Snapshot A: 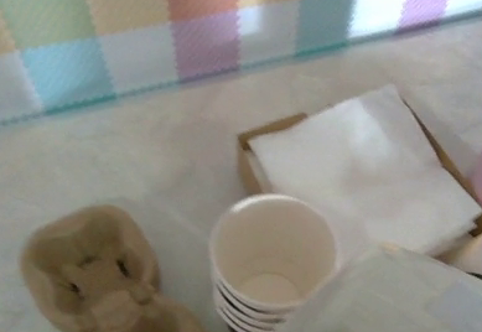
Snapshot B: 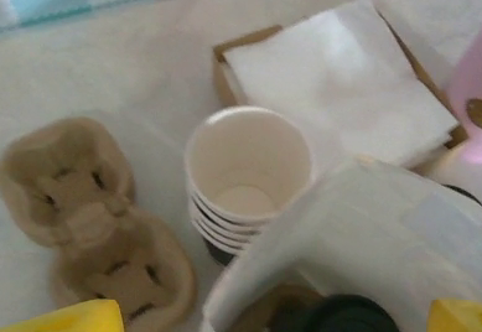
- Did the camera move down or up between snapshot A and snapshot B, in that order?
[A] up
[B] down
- B
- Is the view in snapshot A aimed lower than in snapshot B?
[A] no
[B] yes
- A
